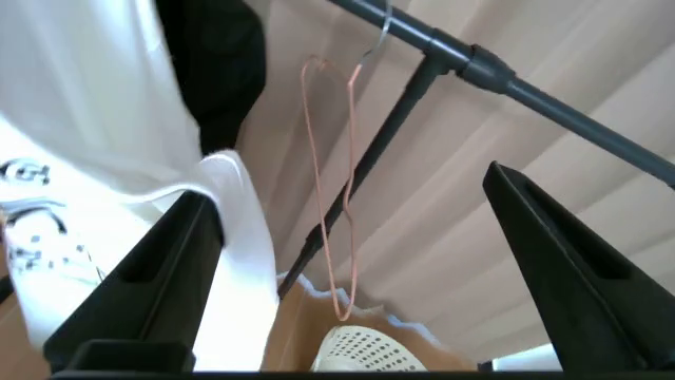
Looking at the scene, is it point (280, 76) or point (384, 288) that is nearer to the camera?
point (280, 76)

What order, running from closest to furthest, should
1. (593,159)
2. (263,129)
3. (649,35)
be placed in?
(649,35), (593,159), (263,129)

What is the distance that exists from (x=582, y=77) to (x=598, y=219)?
0.343 metres

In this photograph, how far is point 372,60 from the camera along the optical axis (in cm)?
66.0

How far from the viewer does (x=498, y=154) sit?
0.715 metres

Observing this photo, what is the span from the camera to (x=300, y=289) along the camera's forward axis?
1.385 meters

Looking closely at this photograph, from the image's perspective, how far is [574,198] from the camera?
2.377 feet

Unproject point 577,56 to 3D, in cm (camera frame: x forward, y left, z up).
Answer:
(54.7, -38.2, 21.0)

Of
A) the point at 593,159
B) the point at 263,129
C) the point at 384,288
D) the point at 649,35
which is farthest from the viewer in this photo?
the point at 384,288

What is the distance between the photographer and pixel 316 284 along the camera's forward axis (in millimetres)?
1385

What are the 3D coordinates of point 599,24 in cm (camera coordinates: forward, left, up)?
(51.0, -38.9, 24.3)

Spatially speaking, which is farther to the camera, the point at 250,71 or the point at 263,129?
the point at 263,129

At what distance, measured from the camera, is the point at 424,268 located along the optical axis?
107.0 centimetres

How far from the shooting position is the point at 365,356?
1.168 metres

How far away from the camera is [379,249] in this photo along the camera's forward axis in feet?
3.530

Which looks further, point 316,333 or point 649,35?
point 316,333

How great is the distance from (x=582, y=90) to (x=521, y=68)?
0.106 meters

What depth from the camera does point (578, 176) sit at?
0.689 meters

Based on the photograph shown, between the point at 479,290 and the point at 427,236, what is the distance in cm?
27.3

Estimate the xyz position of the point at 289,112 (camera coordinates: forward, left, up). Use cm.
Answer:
(80.8, 11.1, 17.9)

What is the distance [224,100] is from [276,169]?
398mm

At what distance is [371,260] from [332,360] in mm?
387

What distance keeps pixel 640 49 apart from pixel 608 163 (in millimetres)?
219
